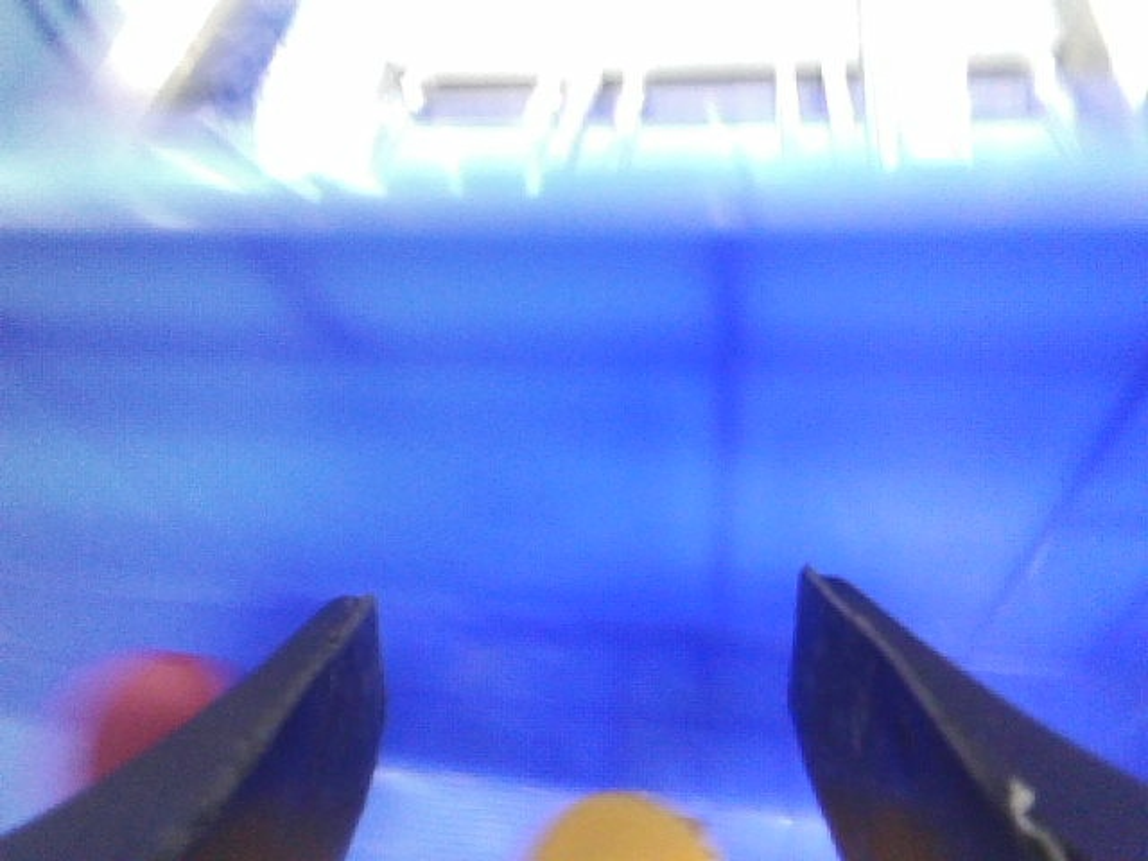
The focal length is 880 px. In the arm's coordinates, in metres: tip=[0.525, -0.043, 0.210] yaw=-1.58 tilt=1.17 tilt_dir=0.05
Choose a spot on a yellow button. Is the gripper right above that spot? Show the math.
Yellow button: pixel (619, 831)
Where the gripper would land: (637, 842)
Gap right in the image: about -0.003 m
Gap up in the image: about 0.003 m
Image right, in the arm's axes = (cos(yaw), sin(yaw)) = (cos(-1.58), sin(-1.58)) = (-0.009, -1.000)
Image up, in the arm's axes = (-sin(yaw), cos(yaw)) = (1.000, -0.009)
Move = gap right * image right + gap up * image up = -0.003 * (-0.009, -1.000) + 0.003 * (1.000, -0.009) = (0.003, 0.003) m
New position = tip + move = (0.525, -0.043) + (0.003, 0.003) = (0.528, -0.040) m
Distance to move = sqrt(0.003^2 + 0.003^2) = 0.004 m
Lined up (within 0.02 m)? 0.004 < 0.02, so yes
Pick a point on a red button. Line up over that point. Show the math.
Red button: pixel (135, 709)
Where the gripper would land: (637, 842)
Gap right in the image: about -0.106 m
Gap up in the image: about 0.035 m
Image right, in the arm's axes = (cos(yaw), sin(yaw)) = (cos(-1.58), sin(-1.58)) = (-0.009, -1.000)
Image up, in the arm's axes = (-sin(yaw), cos(yaw)) = (1.000, -0.009)
Move = gap right * image right + gap up * image up = -0.106 * (-0.009, -1.000) + 0.035 * (1.000, -0.009) = (0.036, 0.106) m
New position = tip + move = (0.525, -0.043) + (0.036, 0.106) = (0.561, 0.063) m
Distance to move = sqrt(0.036^2 + 0.106^2) = 0.112 m
Lined up to begin with (within 0.02 m)? 0.112 >= 0.02, so no
